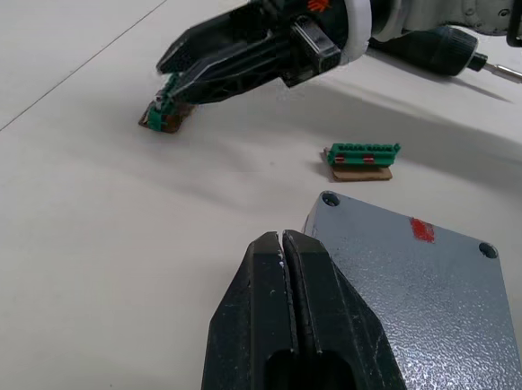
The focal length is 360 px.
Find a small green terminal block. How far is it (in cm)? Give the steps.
Pixel: (343, 154)
Endpoints: (327, 155), (395, 155)
Apparent size = 395 − 327 = 68 px
Actual size ≈ 4.7 cm
Depth = focal length × actual size / apparent size = 360 × 4.7 / 68 = 24.9 cm
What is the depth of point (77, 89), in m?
0.262
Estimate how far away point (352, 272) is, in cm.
13.0
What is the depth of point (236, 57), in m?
0.186
